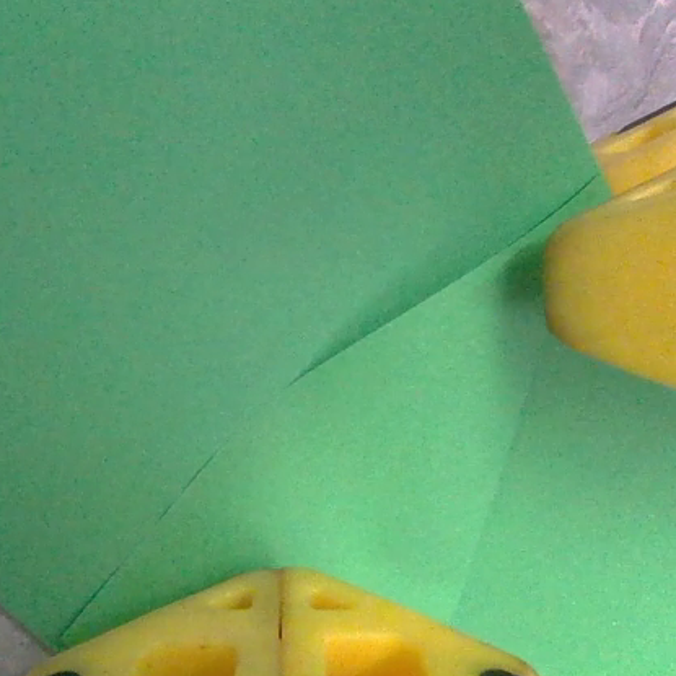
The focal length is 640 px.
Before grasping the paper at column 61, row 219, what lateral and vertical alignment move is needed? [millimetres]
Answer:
23 to the left and 57 up
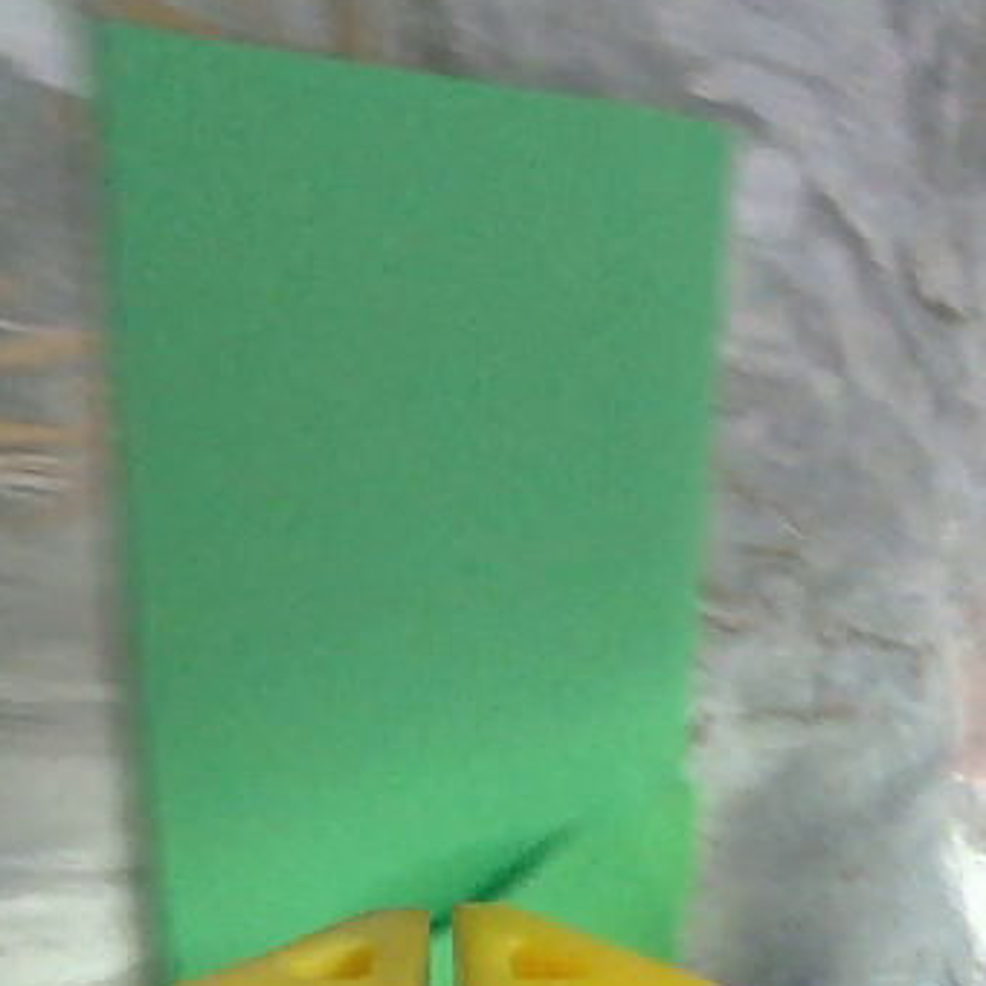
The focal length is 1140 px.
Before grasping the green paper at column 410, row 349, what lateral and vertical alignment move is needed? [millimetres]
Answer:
3 to the left and 36 up
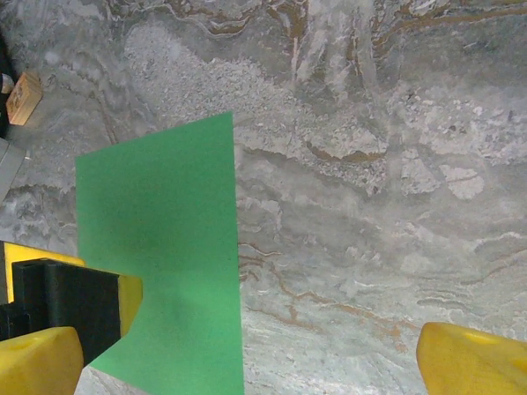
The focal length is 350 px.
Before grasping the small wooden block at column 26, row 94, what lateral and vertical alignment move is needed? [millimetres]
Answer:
234 to the left and 30 up
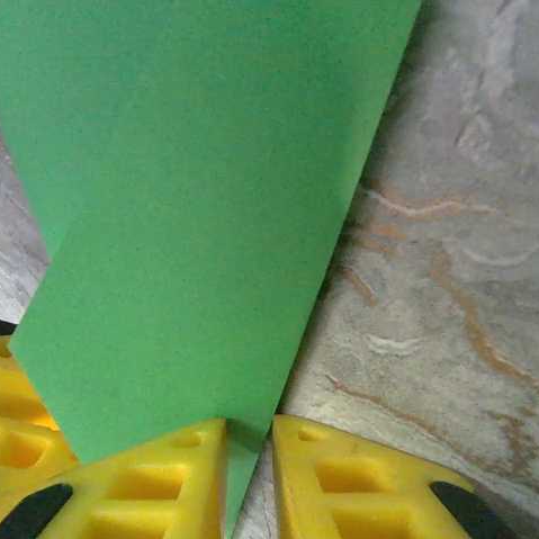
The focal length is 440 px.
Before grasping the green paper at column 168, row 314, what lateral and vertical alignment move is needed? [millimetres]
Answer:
17 to the left and 26 up
